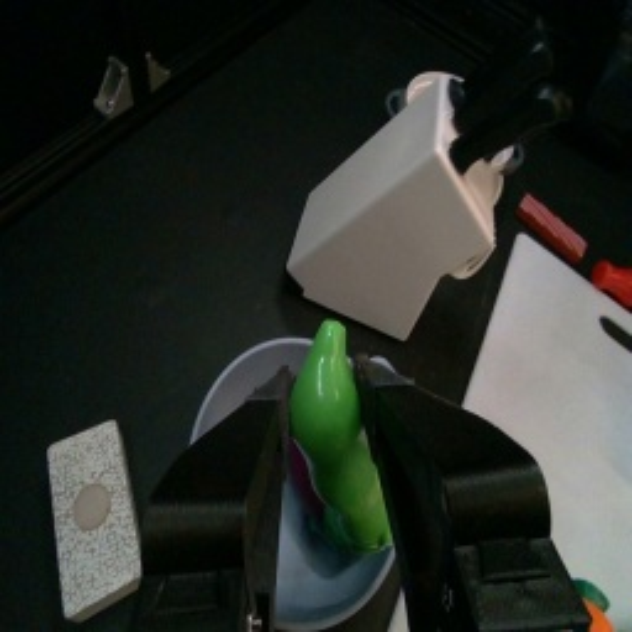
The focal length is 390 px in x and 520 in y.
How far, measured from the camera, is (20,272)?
0.356 meters

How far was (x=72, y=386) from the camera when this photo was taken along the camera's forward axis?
0.321m

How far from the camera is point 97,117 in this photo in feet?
1.432

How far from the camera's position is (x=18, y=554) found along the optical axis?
267mm

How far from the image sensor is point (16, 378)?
1.037 ft

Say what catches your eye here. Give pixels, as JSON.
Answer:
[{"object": "pale blue bowl", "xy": [230, 401]}, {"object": "green pea pod", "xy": [332, 445]}, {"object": "speckled card", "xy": [95, 507]}]
